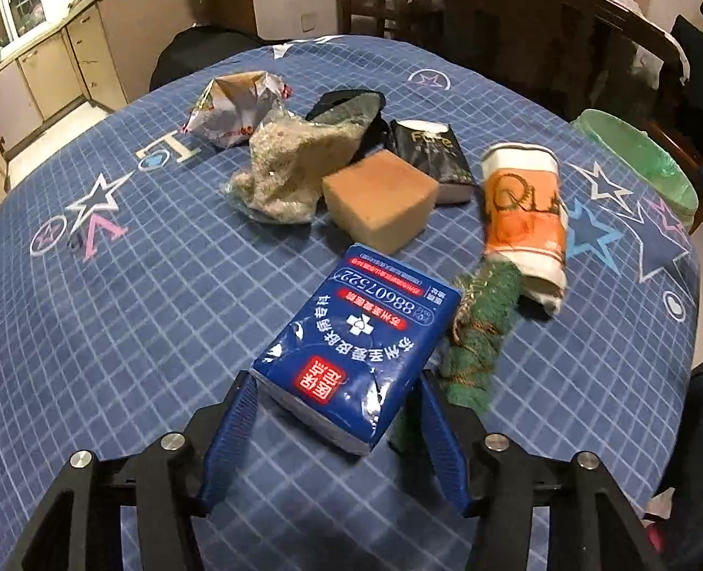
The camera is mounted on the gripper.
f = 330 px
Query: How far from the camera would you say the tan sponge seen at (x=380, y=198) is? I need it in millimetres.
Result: approximately 165 mm
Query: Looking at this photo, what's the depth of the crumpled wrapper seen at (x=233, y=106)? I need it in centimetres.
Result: approximately 22.6 cm
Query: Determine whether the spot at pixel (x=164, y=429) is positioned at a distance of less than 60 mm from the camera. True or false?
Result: false
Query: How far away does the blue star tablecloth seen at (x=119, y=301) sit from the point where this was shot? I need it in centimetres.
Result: approximately 15.6 cm
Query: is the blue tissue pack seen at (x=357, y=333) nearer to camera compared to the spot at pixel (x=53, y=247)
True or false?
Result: true
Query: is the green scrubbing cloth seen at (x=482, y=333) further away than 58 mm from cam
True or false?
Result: true
